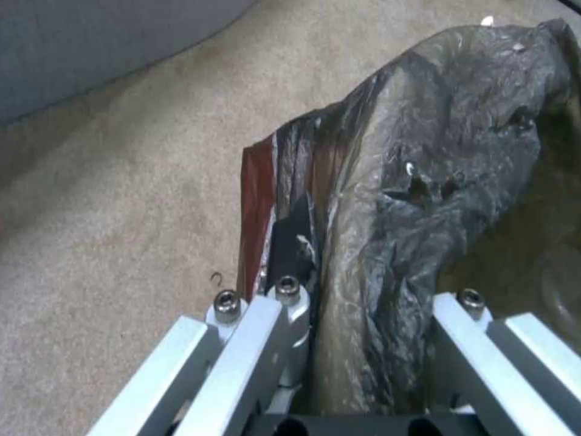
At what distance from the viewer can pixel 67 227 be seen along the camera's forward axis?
1.216 feet

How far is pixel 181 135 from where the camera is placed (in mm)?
468

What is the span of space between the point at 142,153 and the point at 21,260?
174 mm

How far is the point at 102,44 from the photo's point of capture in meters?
0.425

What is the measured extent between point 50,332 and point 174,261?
0.141 meters

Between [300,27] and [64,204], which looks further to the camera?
[300,27]

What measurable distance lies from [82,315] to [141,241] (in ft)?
0.298

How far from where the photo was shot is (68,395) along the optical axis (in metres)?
0.302

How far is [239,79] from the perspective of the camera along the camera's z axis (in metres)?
0.549

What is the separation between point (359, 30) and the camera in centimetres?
71.1

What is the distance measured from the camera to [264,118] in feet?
1.717

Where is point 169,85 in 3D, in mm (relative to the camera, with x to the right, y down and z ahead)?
(-207, -170, 503)

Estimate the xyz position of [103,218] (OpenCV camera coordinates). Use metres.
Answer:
(-0.246, 0.000, 0.386)

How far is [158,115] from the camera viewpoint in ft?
1.555

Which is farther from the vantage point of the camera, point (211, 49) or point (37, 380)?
point (211, 49)

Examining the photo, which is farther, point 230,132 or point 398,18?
point 398,18

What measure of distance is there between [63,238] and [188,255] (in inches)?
5.96
